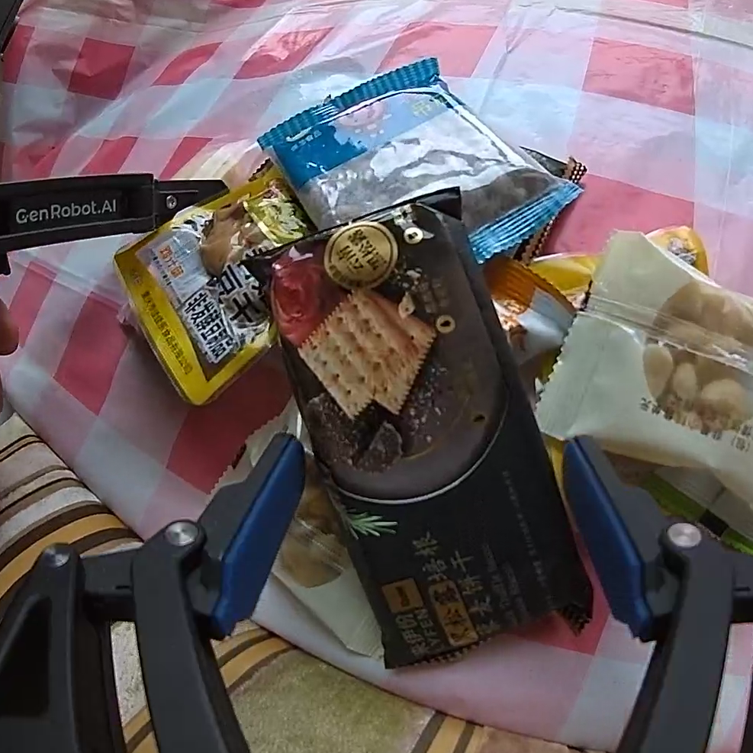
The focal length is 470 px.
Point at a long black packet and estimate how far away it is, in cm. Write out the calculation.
Position in the image: (426, 438)
Edges: (323, 472), (528, 403)
Apparent size = sqrt((528 - 323)**2 + (472 - 403)**2) = 216 px
Physical size ~ 5.3 cm
Depth = focal length * physical size / apparent size = 470 * 5.3 / 216 = 11.5 cm
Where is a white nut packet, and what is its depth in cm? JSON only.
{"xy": [676, 369], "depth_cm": 11.3}
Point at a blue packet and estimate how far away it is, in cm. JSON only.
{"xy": [387, 142], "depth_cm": 15.4}
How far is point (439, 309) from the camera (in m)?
0.115
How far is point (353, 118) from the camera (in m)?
0.160
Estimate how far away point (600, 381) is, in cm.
12.1
